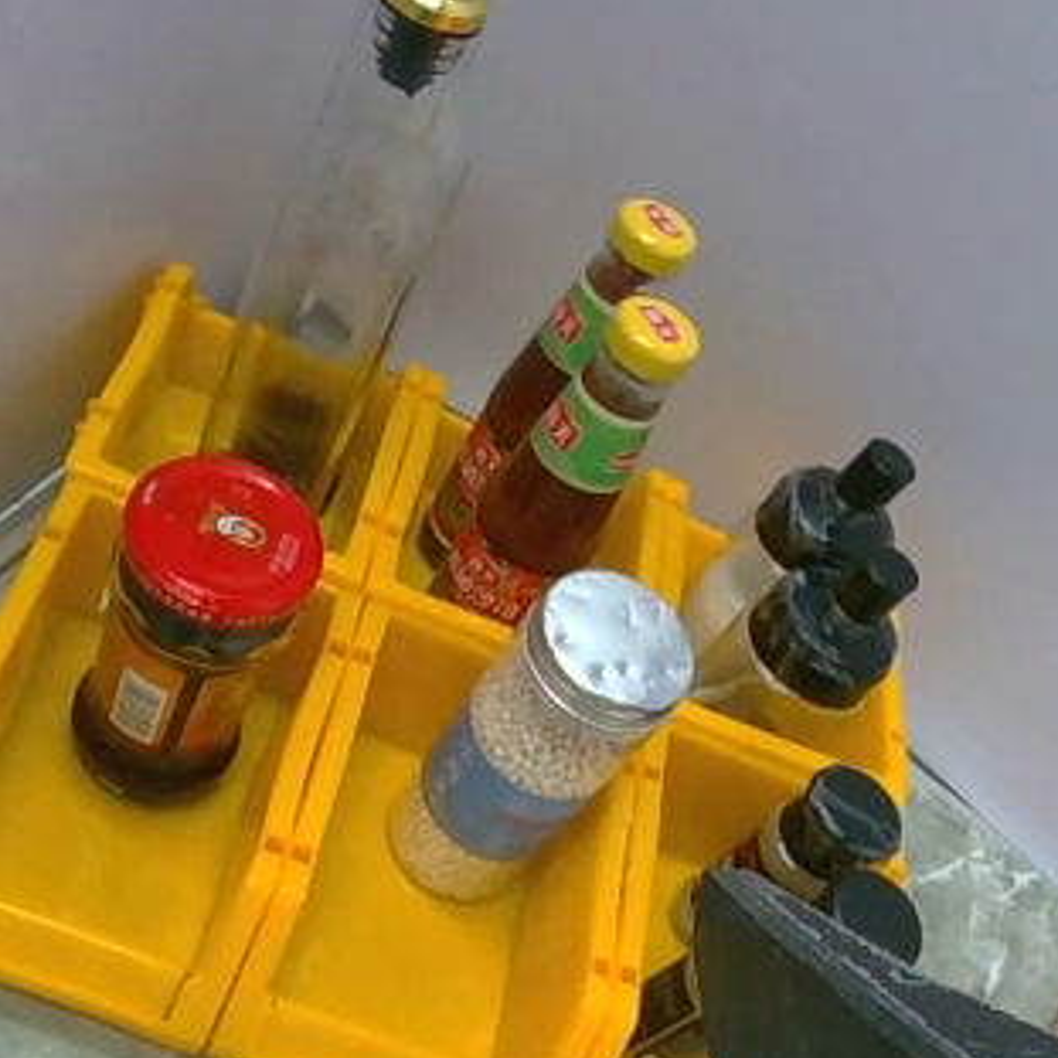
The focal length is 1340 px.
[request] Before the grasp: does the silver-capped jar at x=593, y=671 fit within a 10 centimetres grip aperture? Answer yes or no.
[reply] Yes
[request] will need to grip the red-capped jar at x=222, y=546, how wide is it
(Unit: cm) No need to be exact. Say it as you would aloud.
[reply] Five centimetres
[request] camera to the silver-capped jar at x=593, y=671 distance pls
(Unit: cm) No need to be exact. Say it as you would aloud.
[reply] Forty-three centimetres
